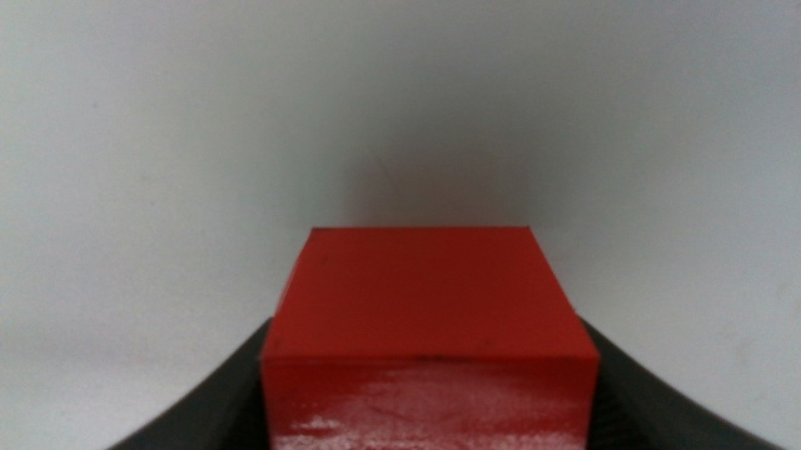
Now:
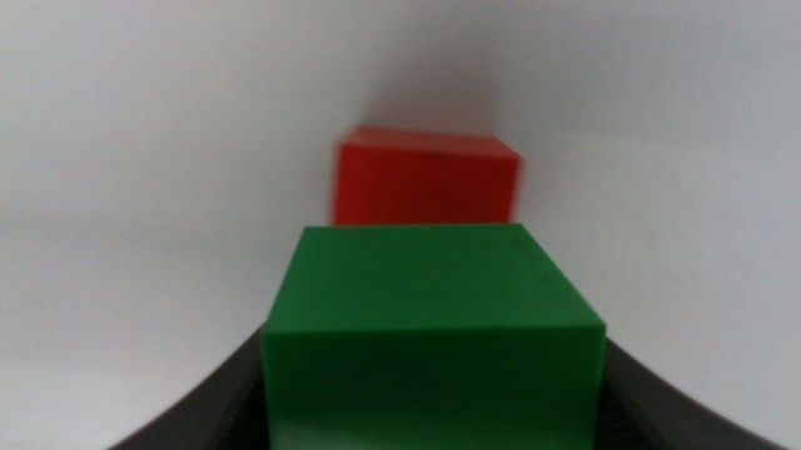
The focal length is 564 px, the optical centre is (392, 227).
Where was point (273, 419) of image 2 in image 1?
on the gripper
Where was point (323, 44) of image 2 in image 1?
[294, 77]
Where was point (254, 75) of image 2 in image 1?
[194, 122]
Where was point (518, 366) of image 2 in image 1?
moved
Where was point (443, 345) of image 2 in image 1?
moved
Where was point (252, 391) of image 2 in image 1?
on the gripper
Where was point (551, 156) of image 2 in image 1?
[619, 231]
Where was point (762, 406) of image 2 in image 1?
out of view
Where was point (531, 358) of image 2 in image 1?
moved
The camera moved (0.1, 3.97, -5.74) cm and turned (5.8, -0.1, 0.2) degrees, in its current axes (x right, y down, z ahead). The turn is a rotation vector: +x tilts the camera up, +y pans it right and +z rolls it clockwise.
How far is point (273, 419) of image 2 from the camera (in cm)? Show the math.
In image 1: it moves with the camera, so can't triangulate
Depth by eye ≈ 9.2 cm
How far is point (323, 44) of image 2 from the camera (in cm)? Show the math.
In image 1: (294, 77)
Lens distortion: small
Corrected for the turn = (294, 77) rotated by (-5.8, 0.1, -0.2) degrees = (297, 137)
Shift in y = 137 - 44 = 93 px
Pixels from centre = 137 - 227 = -90 px
Depth = (focal length * move down - pixels from centre * move ahead) / shift = (564 * 3.97 - (-90) * (-5.74)) / 93 = (2239.08 - 516.6) / 93 = 1722.48 / 93 = 18.5 cm
